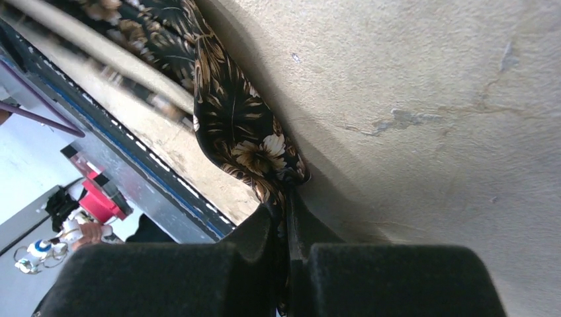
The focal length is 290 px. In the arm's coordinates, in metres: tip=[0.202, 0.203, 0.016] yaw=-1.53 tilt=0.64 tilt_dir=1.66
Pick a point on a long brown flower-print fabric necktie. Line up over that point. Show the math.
Long brown flower-print fabric necktie: at (160, 29)
Where the gripper would land: (286, 187)
Gap right in the image ≈ -0.062 m
Gap up in the image ≈ 0.069 m
Image right, in the arm's axes = (cos(yaw), sin(yaw)) = (cos(-1.53), sin(-1.53)) = (0.041, -0.999)
Image up, in the arm's axes = (-sin(yaw), cos(yaw)) = (0.999, 0.041)
Move = gap right × image right + gap up × image up = -0.062 × (0.041, -0.999) + 0.069 × (0.999, 0.041) = (0.066, 0.065) m
Target = tip + move = (0.202, 0.203) + (0.066, 0.065) = (0.268, 0.268) m
Distance to move = √(0.066² + 0.065²) = 0.093 m
Lined up before the move (within 0.02 m)? 0.093 ≥ 0.02, so no
